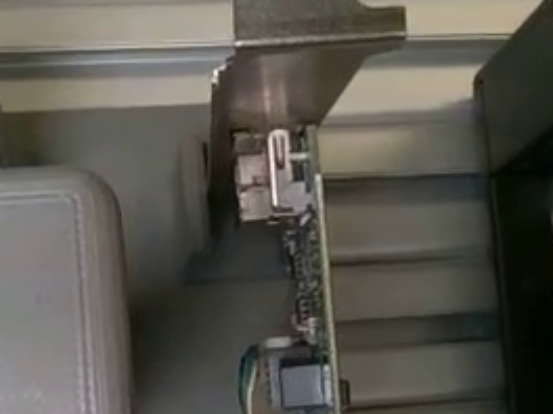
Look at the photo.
Going straight from point x=172, y=122 to the metal bracket located at x=306, y=19 covers 13.5 cm.
Between point x=262, y=84 and point x=447, y=185, the distance is 13.9 cm.
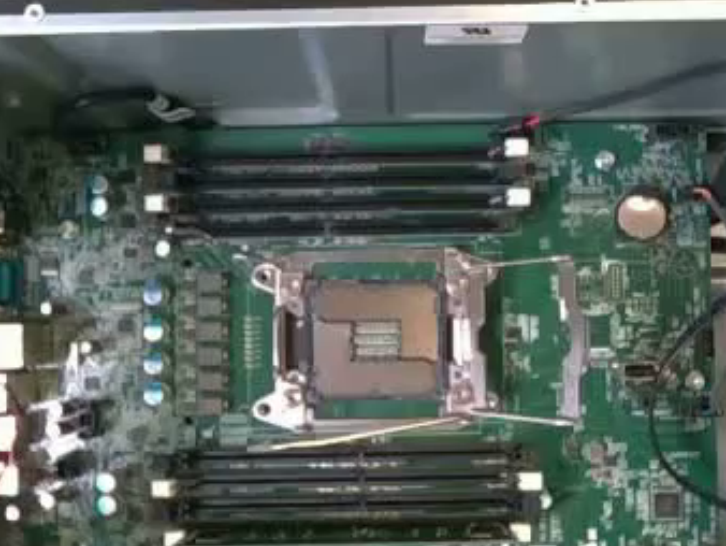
Going straight from the motherboard located at x=608, y=226 to point x=239, y=450 covers 18.1 cm.
Between point x=162, y=351 and point x=222, y=181, the distance is 7.6 cm.
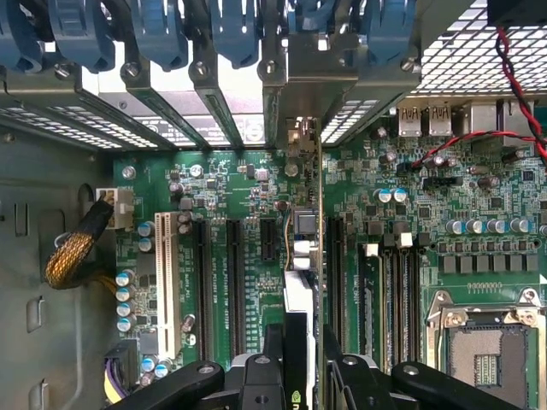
Going straight from point x=172, y=320 to point x=174, y=86 covers 14.4 cm.
Between point x=93, y=194 and point x=170, y=73, the distance is 12.8 cm.
